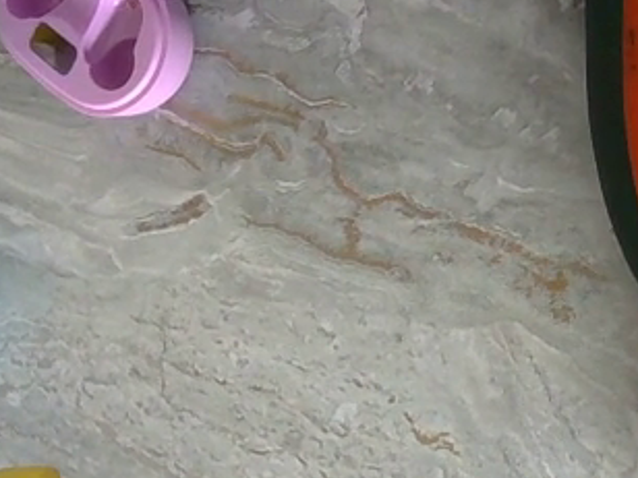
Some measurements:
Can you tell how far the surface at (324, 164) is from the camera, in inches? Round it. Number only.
8
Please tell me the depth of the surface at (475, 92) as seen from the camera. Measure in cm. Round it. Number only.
18
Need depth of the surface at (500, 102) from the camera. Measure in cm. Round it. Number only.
18
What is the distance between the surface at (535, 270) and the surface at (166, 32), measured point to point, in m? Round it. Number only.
0.11
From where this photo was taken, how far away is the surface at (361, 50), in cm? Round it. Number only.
20
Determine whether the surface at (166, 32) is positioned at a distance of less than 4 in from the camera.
no
